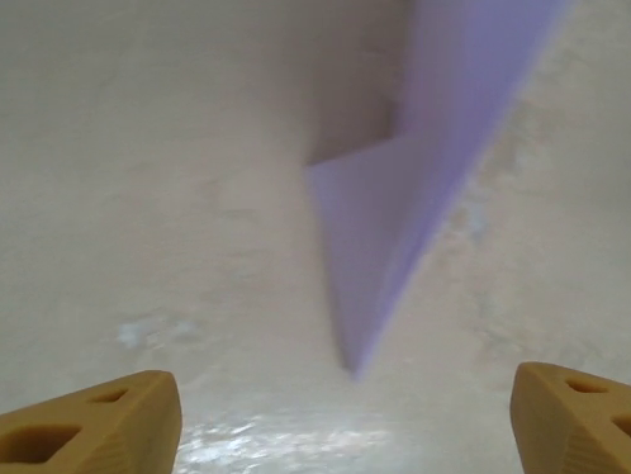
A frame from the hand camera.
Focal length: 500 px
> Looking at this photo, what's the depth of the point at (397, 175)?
The depth is 220 mm.
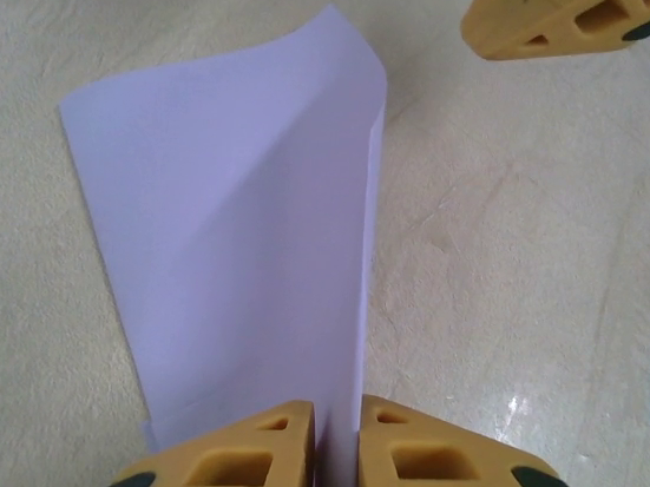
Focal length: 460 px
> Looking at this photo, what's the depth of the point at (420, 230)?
The depth is 148 mm.
